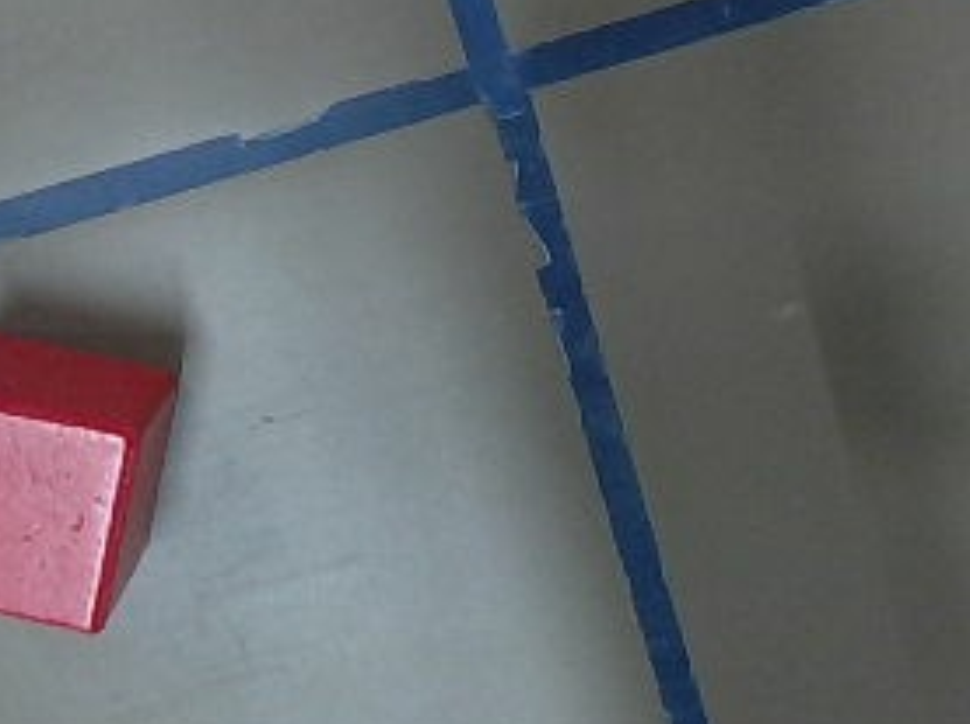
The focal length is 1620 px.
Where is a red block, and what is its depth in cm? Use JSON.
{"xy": [36, 438], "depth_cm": 34.6}
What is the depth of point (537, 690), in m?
0.414
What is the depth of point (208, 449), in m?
0.400
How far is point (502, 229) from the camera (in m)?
0.389
